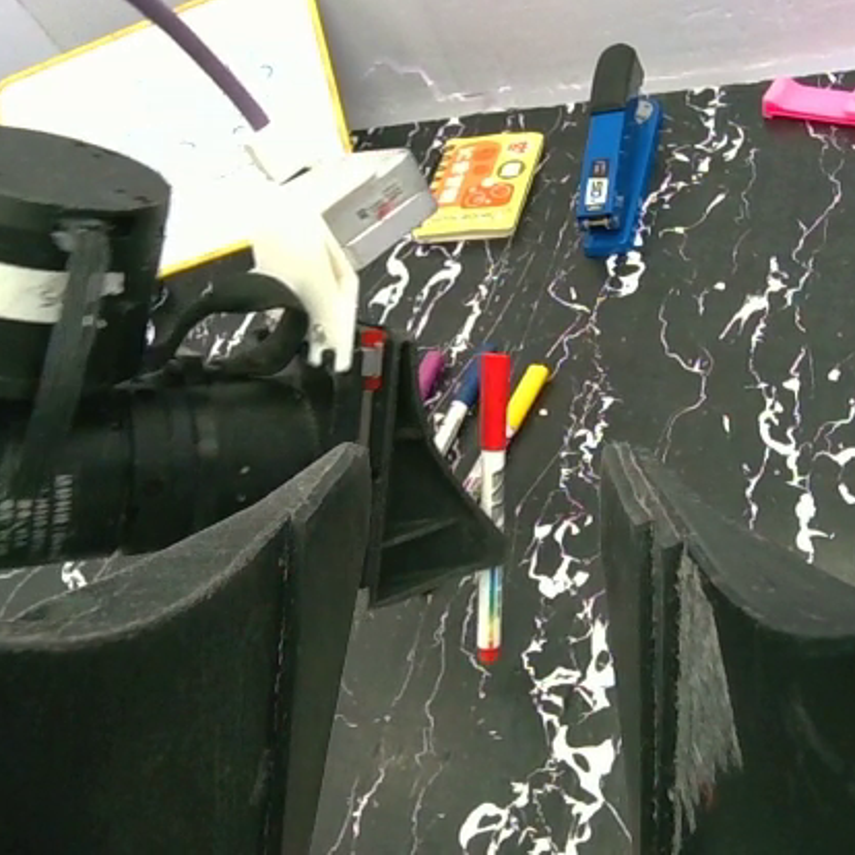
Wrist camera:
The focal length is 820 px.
the red-capped pen near (492, 484) depth along approach from the gripper tips - 97 millimetres
